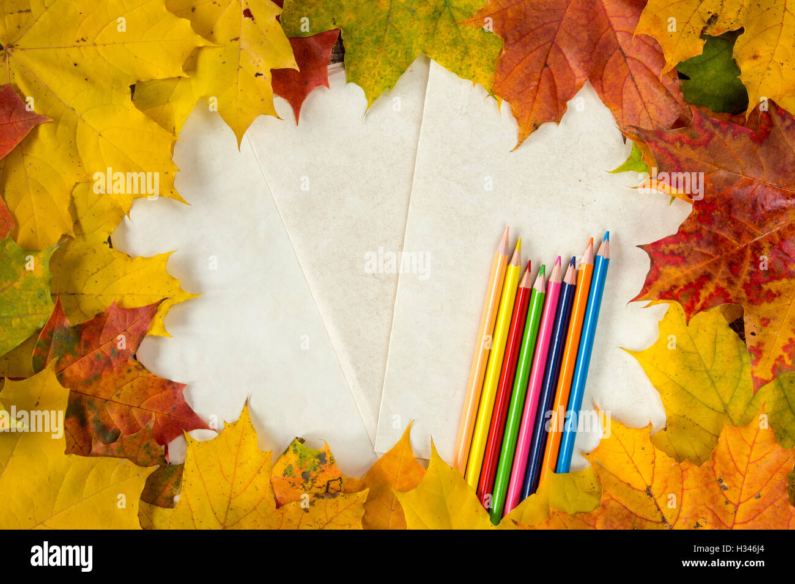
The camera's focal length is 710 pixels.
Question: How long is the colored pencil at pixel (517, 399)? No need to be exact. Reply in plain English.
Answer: Around 18 centimeters, longest side.

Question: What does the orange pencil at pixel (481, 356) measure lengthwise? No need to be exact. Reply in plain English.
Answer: About 17 centimeters.

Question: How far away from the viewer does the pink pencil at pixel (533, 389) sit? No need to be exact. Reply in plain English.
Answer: 48 centimeters from the camera.

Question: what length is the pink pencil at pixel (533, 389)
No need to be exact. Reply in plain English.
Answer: 18 centimeters, roughly.

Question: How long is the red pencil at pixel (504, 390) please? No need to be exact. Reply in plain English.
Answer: I make the red pencil at pixel (504, 390) about 17 centimeters.

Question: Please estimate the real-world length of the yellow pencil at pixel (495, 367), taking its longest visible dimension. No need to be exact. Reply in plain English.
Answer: Approximately 17 centimeters.

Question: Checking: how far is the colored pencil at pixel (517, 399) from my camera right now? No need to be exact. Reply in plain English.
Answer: It's about 48 centimeters away.

